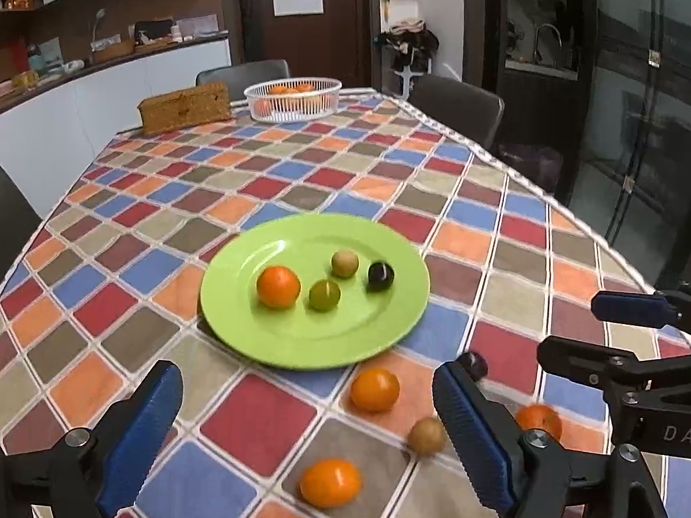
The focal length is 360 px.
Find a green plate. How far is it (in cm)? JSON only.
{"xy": [370, 333], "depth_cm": 28.9}
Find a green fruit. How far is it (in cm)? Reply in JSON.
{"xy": [325, 294], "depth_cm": 31.9}
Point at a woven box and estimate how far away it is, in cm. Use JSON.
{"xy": [184, 105], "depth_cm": 86.7}
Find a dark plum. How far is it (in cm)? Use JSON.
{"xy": [380, 277], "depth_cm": 33.1}
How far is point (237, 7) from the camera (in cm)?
179.3
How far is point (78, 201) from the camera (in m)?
0.60
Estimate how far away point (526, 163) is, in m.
1.86
